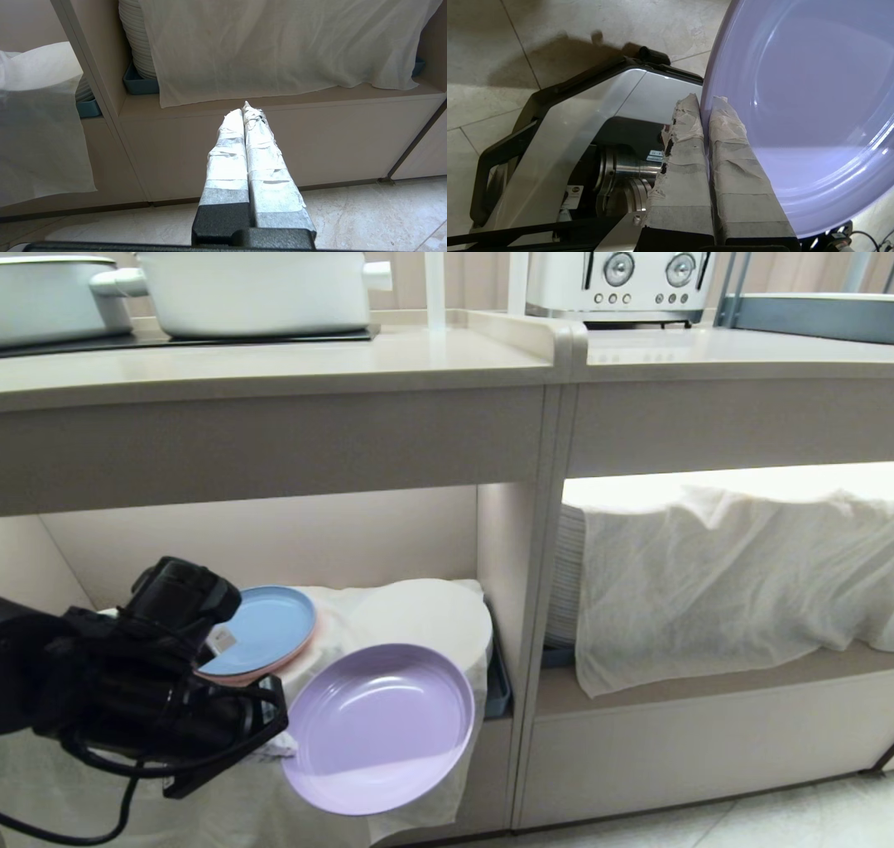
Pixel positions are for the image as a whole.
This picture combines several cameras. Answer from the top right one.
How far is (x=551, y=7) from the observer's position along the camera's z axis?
1.902 feet

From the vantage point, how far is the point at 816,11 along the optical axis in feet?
0.469

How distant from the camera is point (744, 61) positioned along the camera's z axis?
5.55 inches

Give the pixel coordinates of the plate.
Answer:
[836,93]

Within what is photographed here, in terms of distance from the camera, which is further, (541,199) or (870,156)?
(541,199)

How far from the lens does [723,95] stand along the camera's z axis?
5.61 inches

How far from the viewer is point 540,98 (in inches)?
18.97

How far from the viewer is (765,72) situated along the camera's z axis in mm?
151

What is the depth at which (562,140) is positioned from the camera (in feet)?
1.530

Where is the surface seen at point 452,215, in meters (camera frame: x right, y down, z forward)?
(-0.536, 0.220, 0.708)

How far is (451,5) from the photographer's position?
516 mm

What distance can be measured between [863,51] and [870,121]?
0.176ft

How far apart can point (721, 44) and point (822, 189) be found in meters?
0.132

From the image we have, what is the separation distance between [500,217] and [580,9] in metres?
0.428

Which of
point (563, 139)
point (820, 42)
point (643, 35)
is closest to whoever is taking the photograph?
point (820, 42)

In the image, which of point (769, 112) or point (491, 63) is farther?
point (491, 63)

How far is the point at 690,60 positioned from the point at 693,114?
66.9 cm

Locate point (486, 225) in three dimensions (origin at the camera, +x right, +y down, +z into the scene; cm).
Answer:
(-31.9, 17.2, 49.8)
